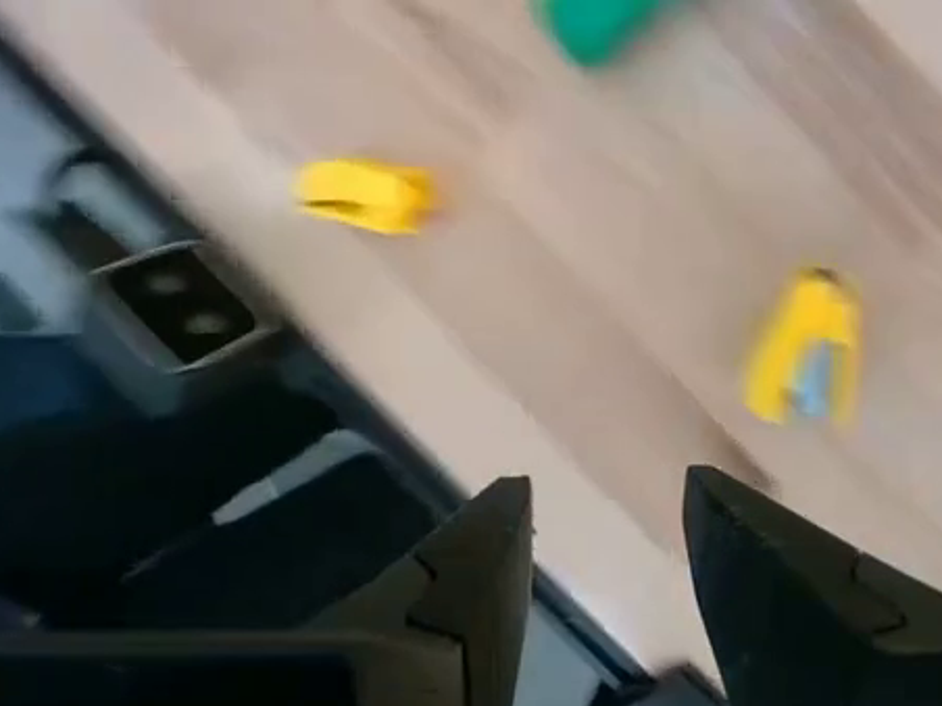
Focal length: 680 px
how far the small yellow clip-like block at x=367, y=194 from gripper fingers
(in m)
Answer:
0.125
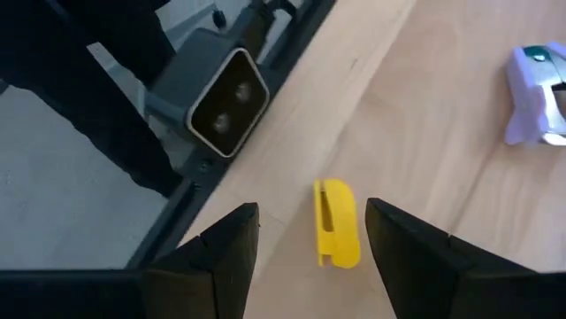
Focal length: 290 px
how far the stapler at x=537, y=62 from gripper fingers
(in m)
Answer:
0.125
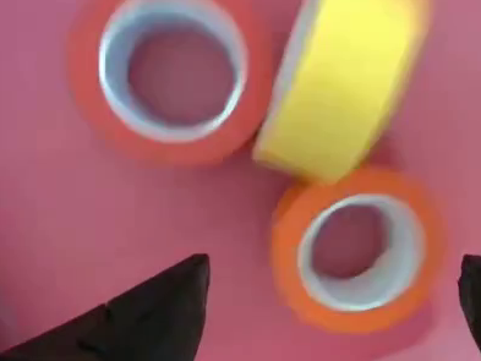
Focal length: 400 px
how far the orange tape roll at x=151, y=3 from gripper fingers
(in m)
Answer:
0.089
